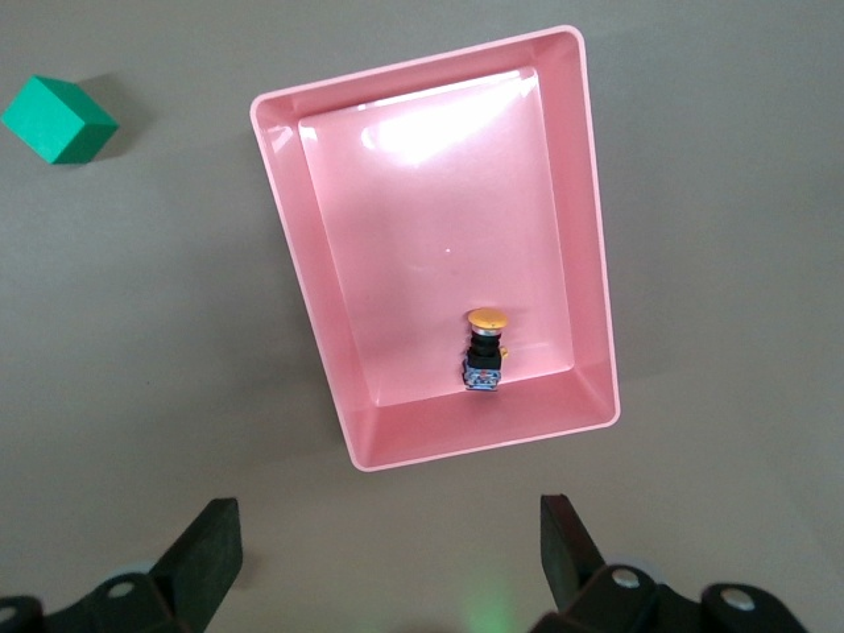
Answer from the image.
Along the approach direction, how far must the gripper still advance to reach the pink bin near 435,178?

About 33.4cm

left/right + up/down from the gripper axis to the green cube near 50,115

Left: 28.9cm, up: 19.4cm

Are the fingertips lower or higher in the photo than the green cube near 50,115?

Lower

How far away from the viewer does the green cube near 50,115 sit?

About 40.8cm

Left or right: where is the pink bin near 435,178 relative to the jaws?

Right

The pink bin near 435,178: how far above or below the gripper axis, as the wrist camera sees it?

Up: 15.3cm

